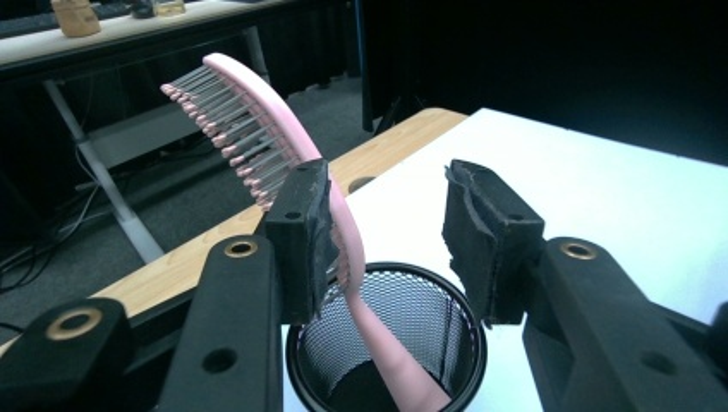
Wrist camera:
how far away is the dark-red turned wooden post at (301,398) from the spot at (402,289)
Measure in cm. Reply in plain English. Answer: No dark-red turned wooden post in view, so I can't say.
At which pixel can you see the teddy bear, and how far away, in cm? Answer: I don't see any teddy bear in this image.
How much farther off is the spot at (339,126) than the spot at (236,196)? Measure in cm. Reply in plain English. Answer: Compared with the spot at (236,196), the spot at (339,126) is farther from the lens by 43.1 centimetres.
Locate the cup and estimate the distance from the camera (cm). Answer: (426,313), 20.7 centimetres
